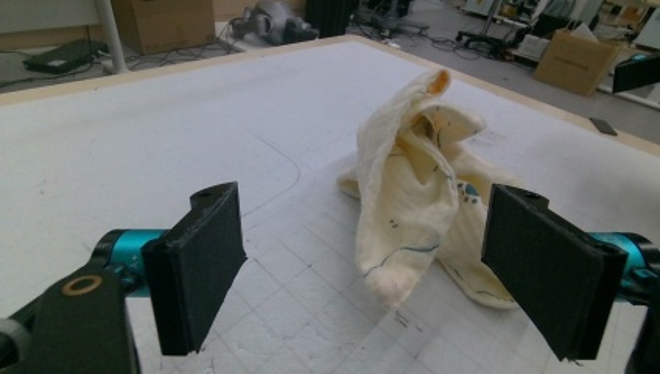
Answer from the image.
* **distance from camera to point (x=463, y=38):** 3402mm
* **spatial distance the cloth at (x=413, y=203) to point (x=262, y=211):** 99mm
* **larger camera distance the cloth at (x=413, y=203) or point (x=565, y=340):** the cloth at (x=413, y=203)
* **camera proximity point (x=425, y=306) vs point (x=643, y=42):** point (x=425, y=306)
